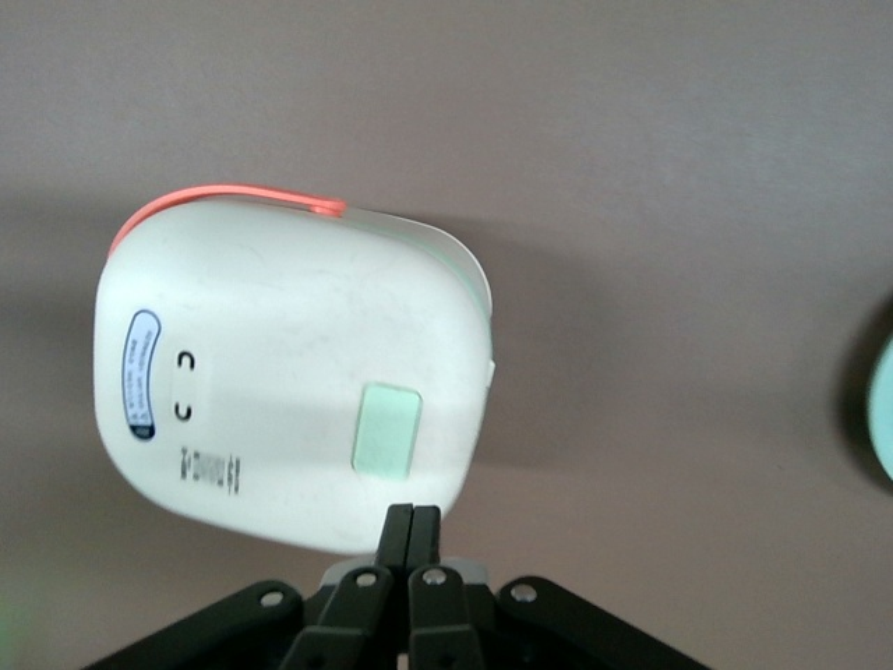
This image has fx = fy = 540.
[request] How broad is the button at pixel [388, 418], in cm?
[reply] approx. 2.6 centimeters
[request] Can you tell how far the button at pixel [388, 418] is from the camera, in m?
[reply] approx. 0.238 meters
